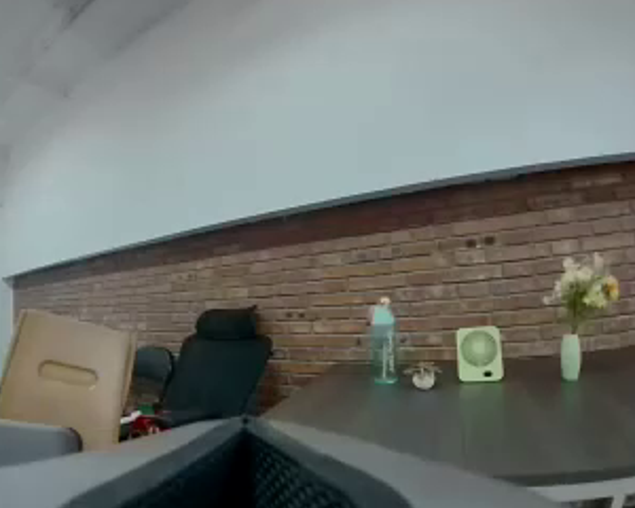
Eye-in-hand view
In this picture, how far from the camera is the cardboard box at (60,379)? Approximately 0.14 m
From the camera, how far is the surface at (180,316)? Approximately 1.66 m
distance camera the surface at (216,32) Approximately 1.60 m
